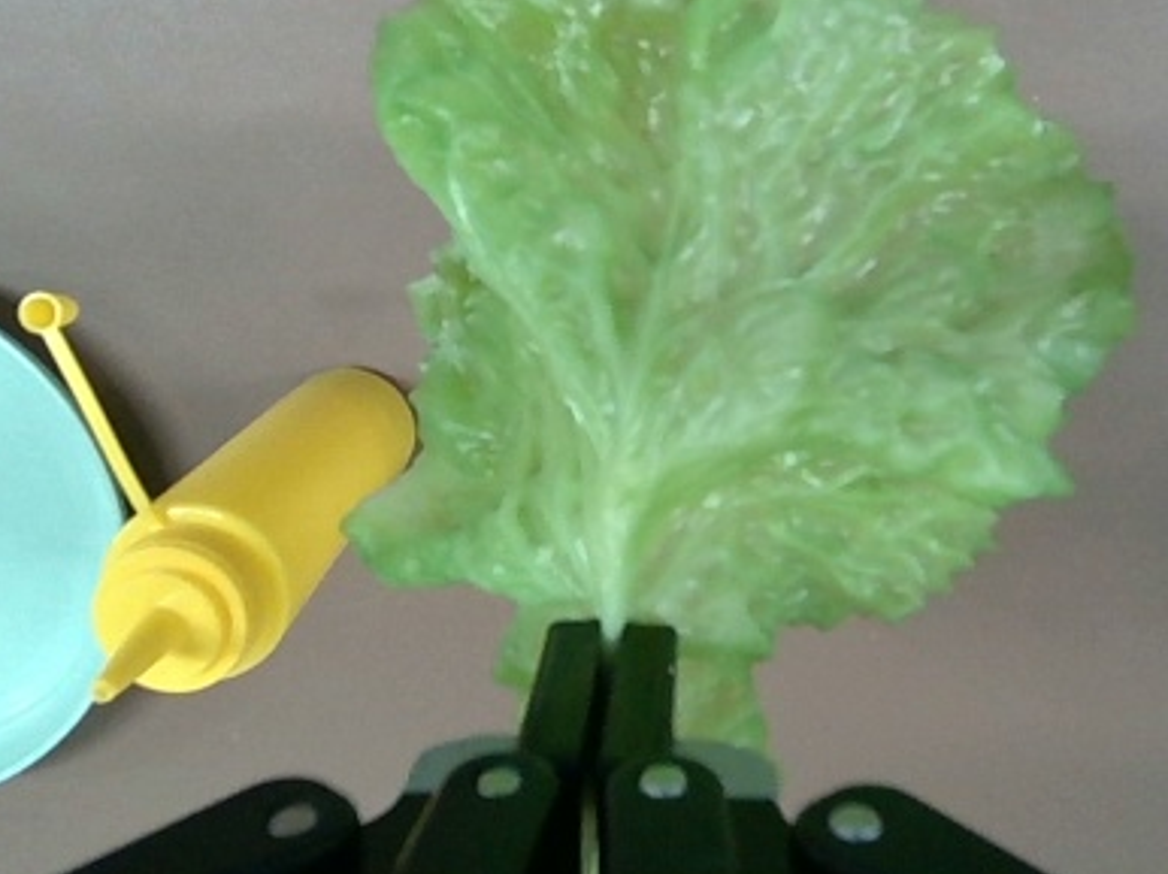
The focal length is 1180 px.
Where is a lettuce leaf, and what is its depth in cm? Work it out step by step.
Location: (770, 297)
Edges: (417, 316), (1106, 353)
Span in the image = √((1106 - 417)² + (353 - 316)²) = 690 px
Real span ≈ 9.7 cm
Depth = focal length × real span / span in the image = 1180 × 9.7 / 690 = 16.6 cm
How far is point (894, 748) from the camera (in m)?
0.44
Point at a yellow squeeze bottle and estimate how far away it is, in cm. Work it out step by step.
Location: (219, 560)
Edges: (169, 487), (309, 588)
Span in the image = √((309 - 169)² + (588 - 487)²) = 173 px
Real span ≈ 4.4 cm
Depth = focal length × real span / span in the image = 1180 × 4.4 / 173 = 30.0 cm
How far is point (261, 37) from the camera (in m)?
0.40
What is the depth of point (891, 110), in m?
0.16
